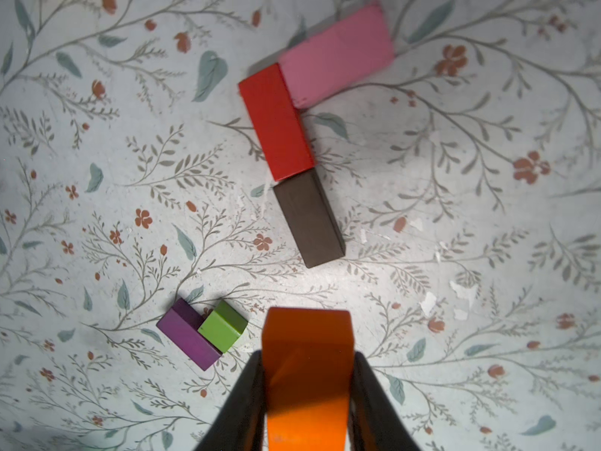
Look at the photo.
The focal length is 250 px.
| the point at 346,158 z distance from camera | 16.7 centimeters. |
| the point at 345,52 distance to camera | 13.7 centimeters. |
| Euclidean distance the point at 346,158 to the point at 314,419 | 13.4 centimeters. |
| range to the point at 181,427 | 29.0 centimeters. |
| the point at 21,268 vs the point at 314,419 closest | The point at 314,419. |
